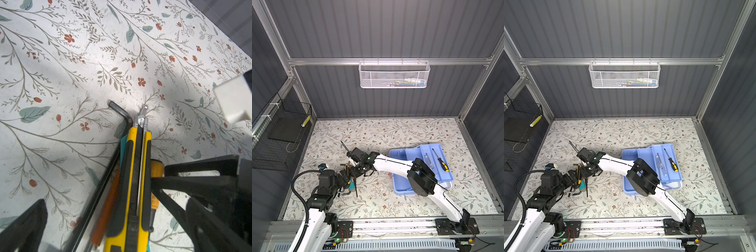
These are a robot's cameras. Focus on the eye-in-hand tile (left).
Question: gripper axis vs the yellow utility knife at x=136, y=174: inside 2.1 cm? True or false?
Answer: false

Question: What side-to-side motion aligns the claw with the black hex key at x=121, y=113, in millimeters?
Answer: right by 10 mm

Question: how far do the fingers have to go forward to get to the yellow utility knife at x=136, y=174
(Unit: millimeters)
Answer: approx. 54 mm

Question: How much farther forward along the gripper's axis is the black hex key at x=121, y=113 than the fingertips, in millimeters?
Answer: approx. 128 mm

